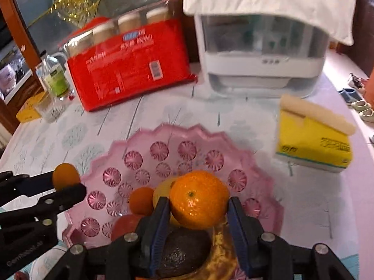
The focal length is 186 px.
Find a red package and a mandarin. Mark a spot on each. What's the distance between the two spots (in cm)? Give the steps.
Red package: pixel (134, 65), depth ≈ 36.3 cm
Mandarin: pixel (199, 198), depth ≈ 10.9 cm
Difference in the image plane ≈ 26.5 cm
Depth difference = 36.3 - 10.9 = 25.4 cm
Distance = sqrt(difference in the image plane^2 + depth difference^2) = sqrt(26.5^2 + 25.4^2) = 36.7 cm
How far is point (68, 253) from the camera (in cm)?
5.9
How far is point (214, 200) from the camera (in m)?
0.111
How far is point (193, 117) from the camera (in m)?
0.366
